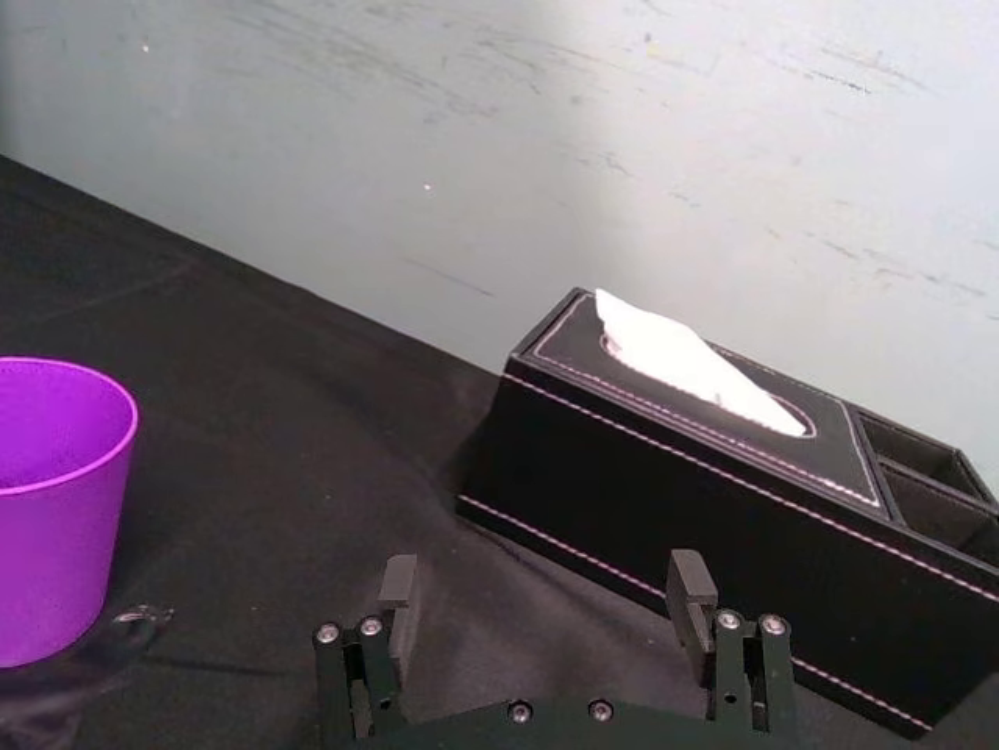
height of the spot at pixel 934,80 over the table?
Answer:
Its height is 0.285 m.
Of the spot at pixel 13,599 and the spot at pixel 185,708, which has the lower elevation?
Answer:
It's the spot at pixel 185,708.
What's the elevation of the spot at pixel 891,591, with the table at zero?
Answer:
Its height is 0.066 m.
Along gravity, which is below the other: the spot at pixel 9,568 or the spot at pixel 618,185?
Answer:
It's the spot at pixel 9,568.
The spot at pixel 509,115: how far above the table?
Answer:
Its height is 0.142 m.
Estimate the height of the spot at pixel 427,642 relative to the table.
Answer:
Its height is 0.000 m.
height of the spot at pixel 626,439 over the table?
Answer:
It's 0.080 m up.
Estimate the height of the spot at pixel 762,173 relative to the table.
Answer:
It's 0.173 m up.
